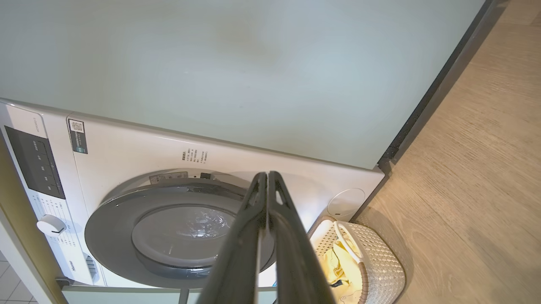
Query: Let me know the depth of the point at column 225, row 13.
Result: The depth is 0.286 metres.
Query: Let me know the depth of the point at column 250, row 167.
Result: The depth is 0.439 metres.
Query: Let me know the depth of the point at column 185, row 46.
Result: The depth is 0.298 metres.
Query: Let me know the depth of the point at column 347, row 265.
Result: The depth is 0.503 metres.
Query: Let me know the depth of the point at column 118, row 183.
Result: The depth is 0.406 metres.
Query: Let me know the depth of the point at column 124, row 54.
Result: The depth is 0.289 metres.
